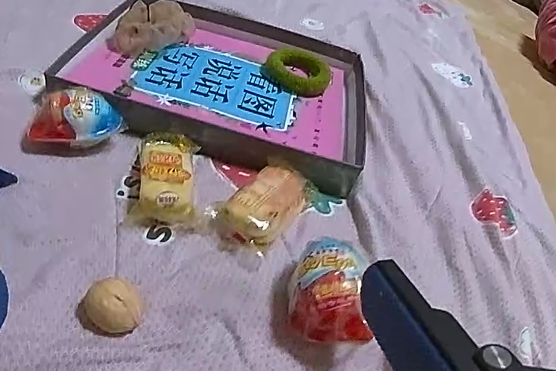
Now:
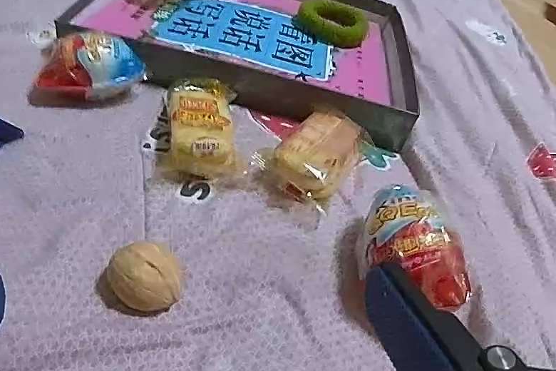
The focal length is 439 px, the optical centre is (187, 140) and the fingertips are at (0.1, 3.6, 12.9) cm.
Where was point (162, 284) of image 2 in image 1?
[126, 313]
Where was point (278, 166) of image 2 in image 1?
[227, 218]
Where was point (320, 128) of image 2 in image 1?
[269, 182]
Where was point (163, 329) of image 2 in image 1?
[127, 347]
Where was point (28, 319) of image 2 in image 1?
[22, 338]
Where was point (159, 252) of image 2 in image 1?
[124, 287]
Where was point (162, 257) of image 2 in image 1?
[127, 291]
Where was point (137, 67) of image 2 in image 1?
[114, 122]
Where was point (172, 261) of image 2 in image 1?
[134, 294]
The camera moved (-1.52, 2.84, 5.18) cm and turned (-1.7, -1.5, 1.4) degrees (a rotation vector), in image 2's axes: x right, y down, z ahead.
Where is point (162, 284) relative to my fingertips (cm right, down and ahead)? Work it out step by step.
Match in image 1: (126, 313)
Lens distortion: too large to triangulate
Depth by eye ≈ 18.3 cm
Right of the camera ≈ -1.1 cm
Down from the camera ≈ 6.2 cm
Offset = (right, down, depth) - fingertips = (-1.1, 6.2, 18.3) - (0.1, 3.6, 12.9) = (-1.2, 2.6, 5.4) cm
Between the fingers? no
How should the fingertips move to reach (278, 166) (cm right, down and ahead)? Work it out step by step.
Match in image 1: (227, 218)
Lens distortion: small
Without the rotation = (227, 218) rotated by (1.7, 1.5, -1.4) degrees = (240, 204)
Disparity in x = 240 - 278 = -38 px
Pixels from centre = 240 - 187 = 53 px
Depth = (focal length · move right - pixels from centre · move ahead) / disparity = (439 · (-1.52) - 53 · 5.18) / (-38) = (-667.28 - 274.54) / (-38) = -941.82 / (-38) = 24.8 cm
Right of the camera = (x - centre x) · depth / focal length = (278 - 187) · 24.8 / 439 = 5.1 cm
Down from the camera = (y - centre y) · depth / focal length = (166 - 140) · 24.8 / 439 = 1.5 cm
Offset = (right, down, depth) - fingertips = (5.1, 1.5, 24.8) - (0.1, 3.6, 12.9) = (5.0, -2.1, 11.9) cm
Between the fingers? no
